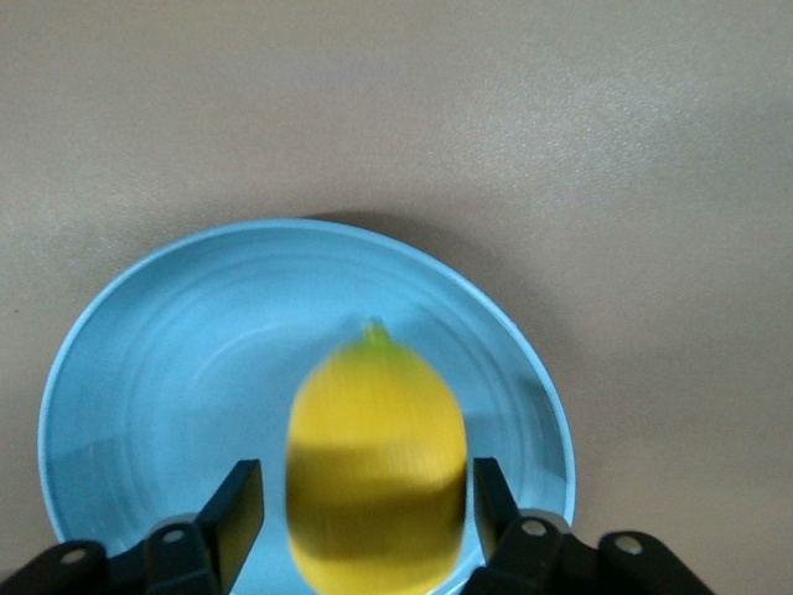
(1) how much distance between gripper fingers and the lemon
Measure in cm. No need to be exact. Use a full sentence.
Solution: The Euclidean distance from the gripper fingertips to the lemon is 3 centimeters.
